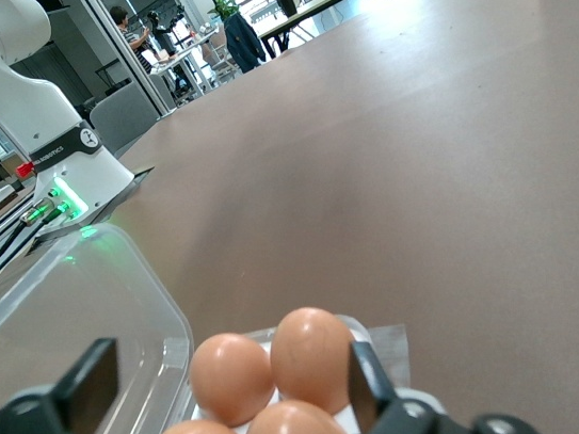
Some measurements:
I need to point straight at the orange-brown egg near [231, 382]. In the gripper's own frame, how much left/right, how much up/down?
Left by 0.4 cm, then down by 2.6 cm

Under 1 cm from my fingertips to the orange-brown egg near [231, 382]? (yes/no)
No

